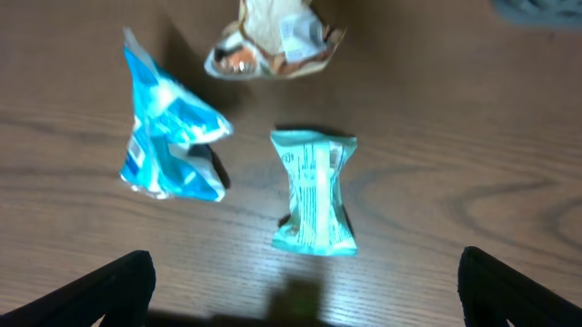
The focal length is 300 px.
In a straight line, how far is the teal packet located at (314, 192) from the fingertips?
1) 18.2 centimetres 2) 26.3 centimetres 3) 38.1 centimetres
1
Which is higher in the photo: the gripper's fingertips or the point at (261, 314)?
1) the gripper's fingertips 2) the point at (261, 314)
1
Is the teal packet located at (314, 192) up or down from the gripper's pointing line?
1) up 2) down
2
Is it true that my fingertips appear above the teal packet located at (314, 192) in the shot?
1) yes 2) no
2
